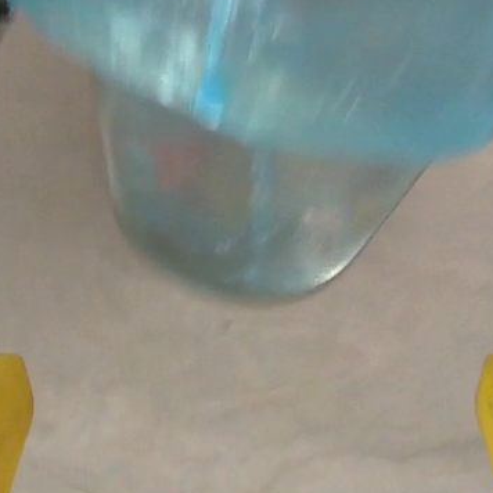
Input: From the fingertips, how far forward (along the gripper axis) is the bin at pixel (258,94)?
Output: 11.7 cm or so.
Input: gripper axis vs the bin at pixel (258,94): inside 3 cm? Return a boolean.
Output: true
